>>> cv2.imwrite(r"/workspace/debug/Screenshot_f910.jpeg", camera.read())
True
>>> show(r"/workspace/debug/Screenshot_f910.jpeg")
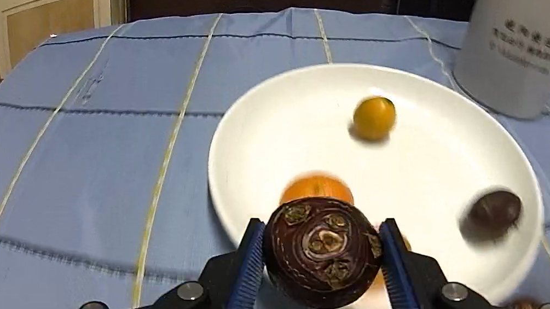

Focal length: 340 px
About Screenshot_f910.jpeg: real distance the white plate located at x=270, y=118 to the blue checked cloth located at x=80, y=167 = 17.8 centimeters
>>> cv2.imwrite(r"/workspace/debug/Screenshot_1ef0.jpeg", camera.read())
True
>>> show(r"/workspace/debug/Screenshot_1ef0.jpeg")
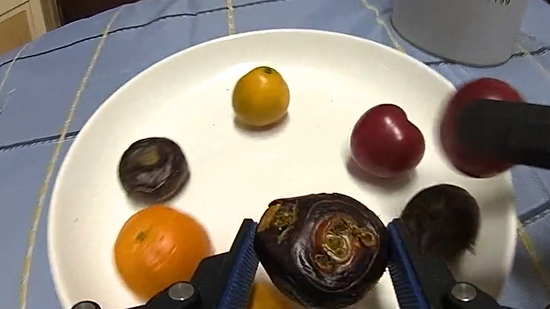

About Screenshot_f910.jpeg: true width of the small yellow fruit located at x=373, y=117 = 3.6 centimeters
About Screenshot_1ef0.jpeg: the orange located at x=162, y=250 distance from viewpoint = 12.0 centimeters
